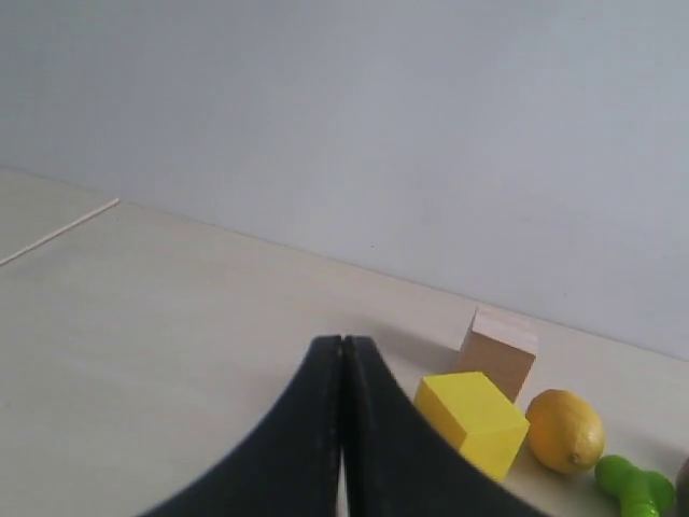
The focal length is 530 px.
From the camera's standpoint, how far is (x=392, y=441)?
7.6cm

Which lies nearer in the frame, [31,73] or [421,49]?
[421,49]

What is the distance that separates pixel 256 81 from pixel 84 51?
21.7 cm

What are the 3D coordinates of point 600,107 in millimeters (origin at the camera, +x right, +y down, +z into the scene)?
(278, -138, 578)

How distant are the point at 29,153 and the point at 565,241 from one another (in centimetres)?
70.5

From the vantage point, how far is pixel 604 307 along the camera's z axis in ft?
2.191

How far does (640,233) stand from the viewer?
625 millimetres

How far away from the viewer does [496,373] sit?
0.495m

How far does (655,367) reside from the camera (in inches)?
25.23

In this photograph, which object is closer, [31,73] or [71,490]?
[71,490]

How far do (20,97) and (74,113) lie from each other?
74 millimetres

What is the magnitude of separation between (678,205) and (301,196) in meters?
0.438

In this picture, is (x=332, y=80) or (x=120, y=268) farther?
(x=332, y=80)

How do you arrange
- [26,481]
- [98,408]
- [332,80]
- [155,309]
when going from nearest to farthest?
[26,481] → [98,408] → [155,309] → [332,80]

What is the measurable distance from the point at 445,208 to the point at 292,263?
20.2 centimetres

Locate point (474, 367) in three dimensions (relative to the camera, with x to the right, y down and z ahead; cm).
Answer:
(12.4, 12.5, 50.1)

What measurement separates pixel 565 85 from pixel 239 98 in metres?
0.370

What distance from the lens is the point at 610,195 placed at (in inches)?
24.18

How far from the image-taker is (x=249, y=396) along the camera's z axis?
42.9 centimetres

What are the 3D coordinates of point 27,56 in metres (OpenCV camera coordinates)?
(-0.391, -0.221, 0.666)

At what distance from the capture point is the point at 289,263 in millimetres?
664

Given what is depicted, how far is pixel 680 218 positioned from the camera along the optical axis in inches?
24.02

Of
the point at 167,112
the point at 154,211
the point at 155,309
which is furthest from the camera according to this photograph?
the point at 154,211
